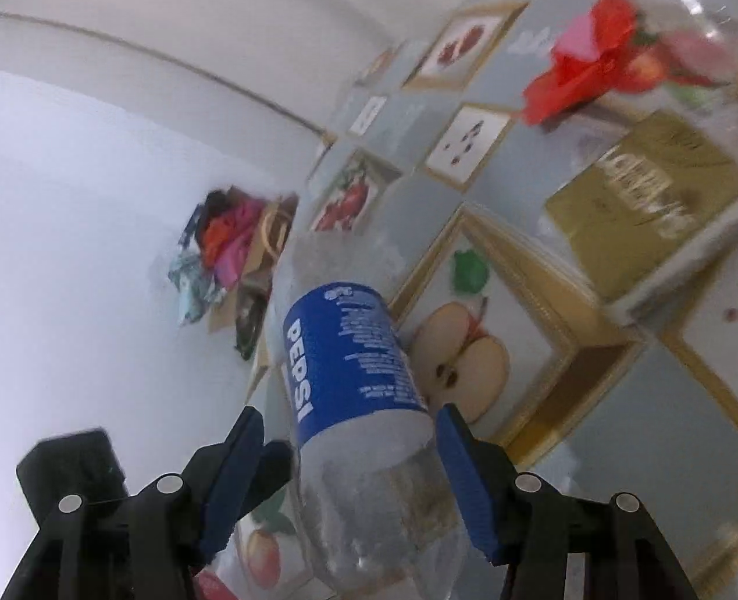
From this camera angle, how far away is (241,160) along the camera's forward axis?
1.041m

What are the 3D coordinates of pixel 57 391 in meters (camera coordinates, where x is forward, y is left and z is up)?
(1.008, 1.260, -0.348)

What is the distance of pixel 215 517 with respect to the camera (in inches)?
2.59

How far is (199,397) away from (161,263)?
0.589 meters

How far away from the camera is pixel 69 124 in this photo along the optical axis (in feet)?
2.447

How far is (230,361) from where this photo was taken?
142.1 cm

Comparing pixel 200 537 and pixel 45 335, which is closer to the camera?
pixel 200 537

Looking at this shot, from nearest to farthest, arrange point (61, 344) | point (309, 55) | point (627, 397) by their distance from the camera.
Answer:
point (627, 397) → point (309, 55) → point (61, 344)

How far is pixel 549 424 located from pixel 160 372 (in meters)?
1.509

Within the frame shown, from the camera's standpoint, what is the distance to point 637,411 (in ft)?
0.314

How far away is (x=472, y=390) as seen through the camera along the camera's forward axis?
157 mm

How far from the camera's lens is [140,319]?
4.098 feet

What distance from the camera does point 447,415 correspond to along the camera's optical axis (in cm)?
10.4

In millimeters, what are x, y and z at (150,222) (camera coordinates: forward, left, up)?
(1235, 875, 332)

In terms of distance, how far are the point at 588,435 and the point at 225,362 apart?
4.911ft

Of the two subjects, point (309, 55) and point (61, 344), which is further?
point (61, 344)

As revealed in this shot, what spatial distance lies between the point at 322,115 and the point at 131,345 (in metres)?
1.148
